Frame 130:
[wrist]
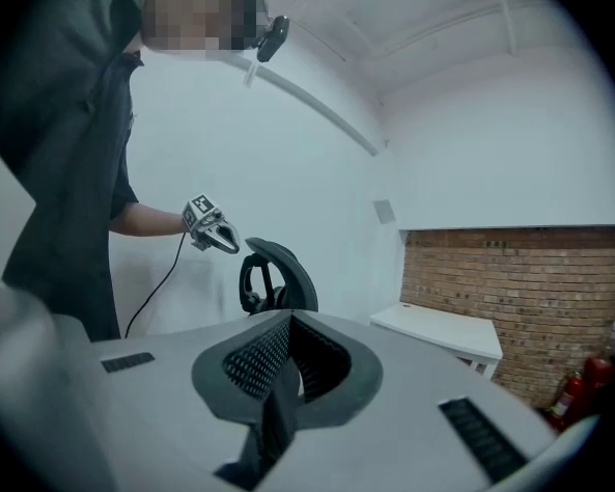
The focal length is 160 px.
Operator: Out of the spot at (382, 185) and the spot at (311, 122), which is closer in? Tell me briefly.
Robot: It's the spot at (311, 122).
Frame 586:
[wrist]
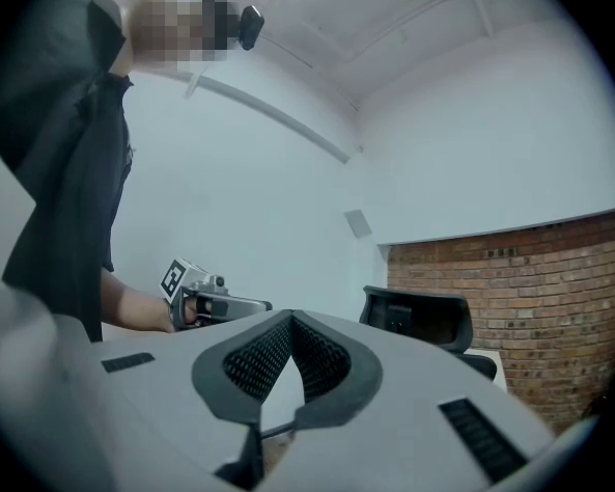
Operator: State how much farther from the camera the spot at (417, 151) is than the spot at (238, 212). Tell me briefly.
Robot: Roughly 0.22m farther from the camera.
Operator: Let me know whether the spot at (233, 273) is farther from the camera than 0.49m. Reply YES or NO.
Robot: YES
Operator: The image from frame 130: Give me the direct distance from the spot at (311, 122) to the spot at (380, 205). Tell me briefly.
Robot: Roughly 0.84m in a straight line.
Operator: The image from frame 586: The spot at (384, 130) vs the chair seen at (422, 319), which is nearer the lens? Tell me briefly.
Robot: Going with the chair seen at (422, 319).
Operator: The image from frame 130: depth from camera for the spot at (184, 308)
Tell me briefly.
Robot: Somewhere near 0.49m.
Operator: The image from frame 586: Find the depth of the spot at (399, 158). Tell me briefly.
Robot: That's 1.01m.
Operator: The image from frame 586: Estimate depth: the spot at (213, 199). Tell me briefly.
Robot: Roughly 0.63m from the viewpoint.
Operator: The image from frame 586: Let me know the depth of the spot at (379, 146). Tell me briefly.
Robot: About 1.15m from the camera.
